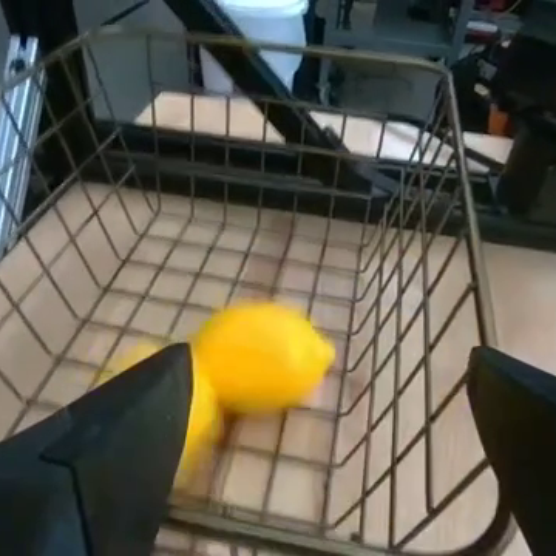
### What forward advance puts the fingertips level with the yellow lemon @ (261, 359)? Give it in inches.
Something like 4.0 in.

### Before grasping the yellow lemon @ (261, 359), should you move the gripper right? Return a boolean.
false

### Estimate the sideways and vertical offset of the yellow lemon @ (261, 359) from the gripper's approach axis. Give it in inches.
It's 0.9 in left and 2.2 in down in the gripper's frame.

